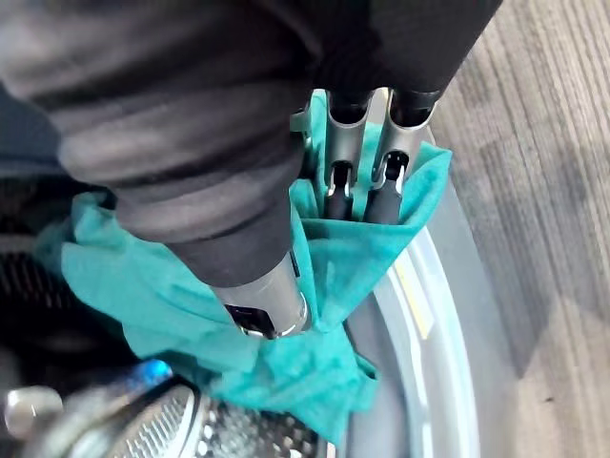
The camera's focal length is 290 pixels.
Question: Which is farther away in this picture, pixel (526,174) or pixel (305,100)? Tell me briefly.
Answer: Farther: pixel (526,174)

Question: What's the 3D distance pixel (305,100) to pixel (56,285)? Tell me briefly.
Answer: ~196 millimetres

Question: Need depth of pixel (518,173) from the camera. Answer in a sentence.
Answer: It's 346 millimetres away.

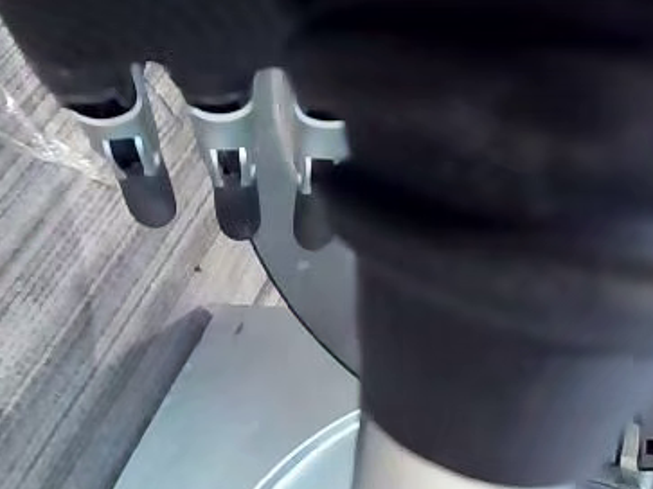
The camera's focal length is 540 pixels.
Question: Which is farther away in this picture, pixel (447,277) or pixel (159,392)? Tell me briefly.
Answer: Farther: pixel (159,392)

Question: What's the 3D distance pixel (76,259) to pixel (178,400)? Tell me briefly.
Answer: ~177 millimetres

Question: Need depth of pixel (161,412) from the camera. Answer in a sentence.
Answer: It's 558 millimetres away.

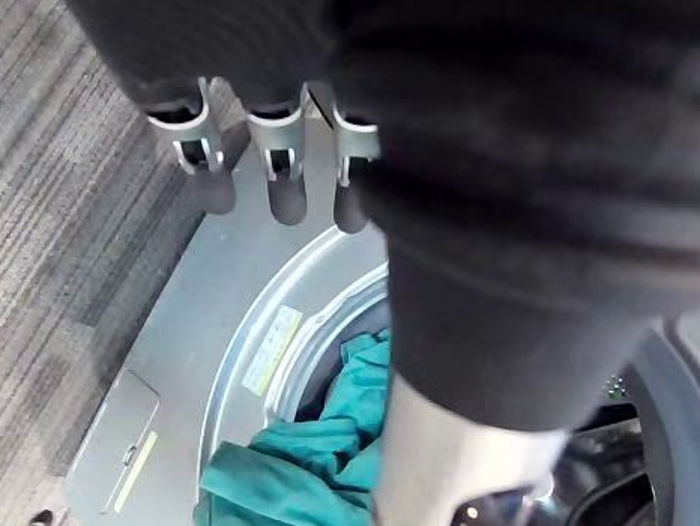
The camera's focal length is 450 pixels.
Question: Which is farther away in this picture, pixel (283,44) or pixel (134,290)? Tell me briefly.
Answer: Farther: pixel (134,290)

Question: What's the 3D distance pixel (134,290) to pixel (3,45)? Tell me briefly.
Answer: ~270 millimetres

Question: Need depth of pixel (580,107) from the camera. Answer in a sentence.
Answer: It's 50 millimetres away.

